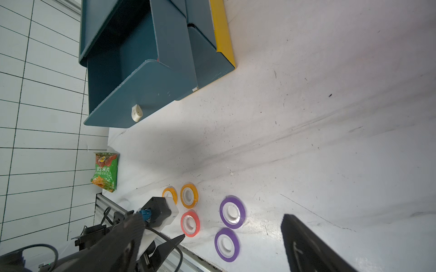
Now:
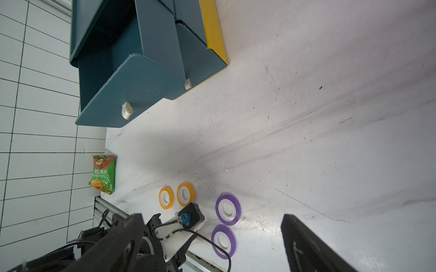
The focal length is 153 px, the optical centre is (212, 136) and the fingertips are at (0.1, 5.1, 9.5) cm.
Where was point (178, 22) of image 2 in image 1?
[190, 26]
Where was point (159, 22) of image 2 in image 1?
[173, 26]
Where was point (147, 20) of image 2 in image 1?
[163, 25]
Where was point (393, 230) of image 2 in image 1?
[400, 240]
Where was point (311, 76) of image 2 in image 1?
[321, 84]
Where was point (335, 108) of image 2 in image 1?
[344, 117]
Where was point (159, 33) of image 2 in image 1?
[174, 38]
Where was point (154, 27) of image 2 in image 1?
[169, 32]
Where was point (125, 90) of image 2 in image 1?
[137, 93]
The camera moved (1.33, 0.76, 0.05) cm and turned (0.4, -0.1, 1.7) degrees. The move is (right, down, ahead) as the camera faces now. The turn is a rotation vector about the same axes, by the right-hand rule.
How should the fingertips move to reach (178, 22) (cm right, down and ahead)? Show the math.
Match in image 1: (190, 26)
Lens distortion: small
Corrected for the turn = (190, 26) rotated by (-0.4, 0.1, -1.7) degrees = (187, 28)
Parallax in x = 187 − 178 = 9 px, too small to triangulate
Depth ≈ 22.1 cm
Right of the camera ≈ -5.0 cm
Down from the camera ≈ -15.3 cm
Offset = (right, down, depth) − fingertips = (-5.0, -15.3, 22.1) − (0.1, 5.1, 9.5) = (-5.1, -20.4, 12.6) cm
Between the fingers? no
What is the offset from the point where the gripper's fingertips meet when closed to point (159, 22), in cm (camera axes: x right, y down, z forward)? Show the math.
Match in image 1: (173, 26)
Lens distortion: small
Corrected for the turn = (173, 26) rotated by (-0.4, 0.1, -1.7) degrees = (170, 29)
Parallax in x = 170 − 159 = 11 px
Pixels from centre = 170 − 212 = -42 px
Depth = (focal length × move right − pixels from centre × move ahead) / parallax = (153 × 1.33 − (-42) × 0.05) / 11 = (203.49 − (-2.1)) / 11 = 205.59 / 11 = 18.7 cm
Right of the camera ≈ -6.5 cm
Down from the camera ≈ -13.1 cm
Offset = (right, down, depth) − fingertips = (-6.5, -13.1, 18.7) − (0.1, 5.1, 9.5) = (-6.6, -18.2, 9.2) cm
Between the fingers? no
